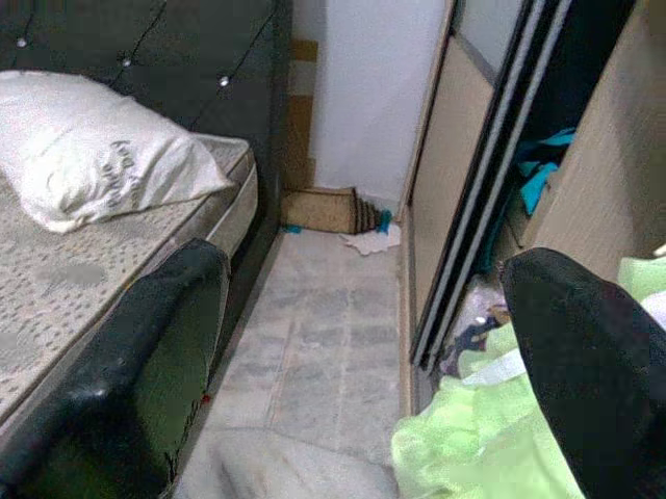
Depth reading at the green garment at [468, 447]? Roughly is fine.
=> 20 in
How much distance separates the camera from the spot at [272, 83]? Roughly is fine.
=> 44 in
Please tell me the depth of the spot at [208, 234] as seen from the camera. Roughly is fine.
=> 35 in
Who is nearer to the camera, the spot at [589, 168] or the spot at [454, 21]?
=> The spot at [589, 168]
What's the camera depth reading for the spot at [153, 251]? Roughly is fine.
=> 29 in
